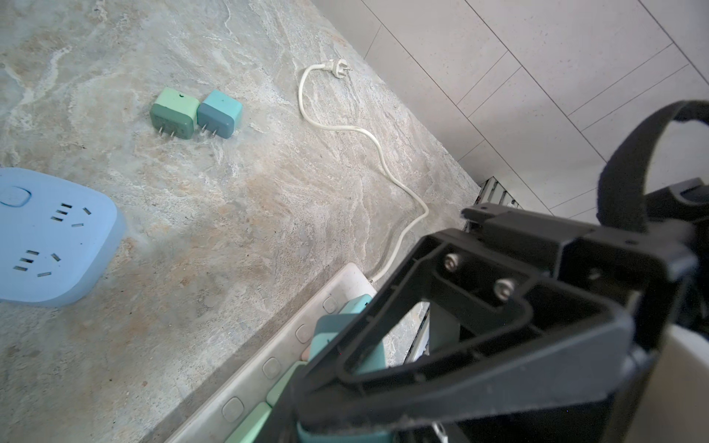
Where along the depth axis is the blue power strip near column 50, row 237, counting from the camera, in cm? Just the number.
20.4
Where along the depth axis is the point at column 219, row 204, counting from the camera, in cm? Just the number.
30.3
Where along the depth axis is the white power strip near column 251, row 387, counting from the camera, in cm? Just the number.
22.6
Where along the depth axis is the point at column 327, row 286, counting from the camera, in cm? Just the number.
29.2
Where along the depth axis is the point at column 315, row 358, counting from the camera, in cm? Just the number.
7.7
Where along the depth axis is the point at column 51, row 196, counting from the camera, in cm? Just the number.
21.3
